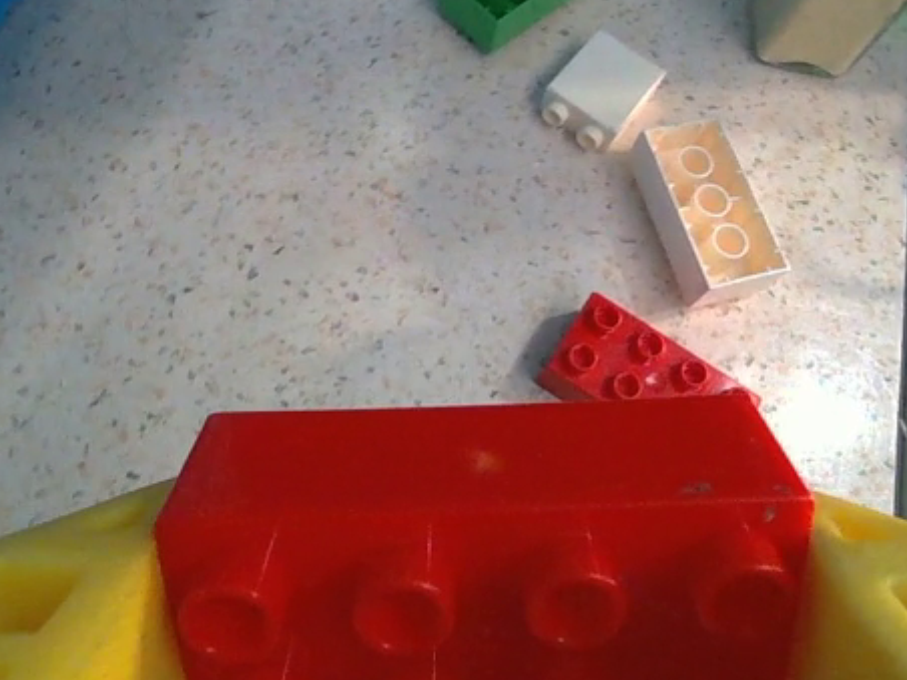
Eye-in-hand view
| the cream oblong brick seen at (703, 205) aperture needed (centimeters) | 3.5 |
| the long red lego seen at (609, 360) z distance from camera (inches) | 9.7 |
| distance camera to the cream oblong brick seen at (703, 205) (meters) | 0.273 |
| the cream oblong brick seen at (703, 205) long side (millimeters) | 65 |
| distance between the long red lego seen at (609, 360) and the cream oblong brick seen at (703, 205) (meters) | 0.068 |
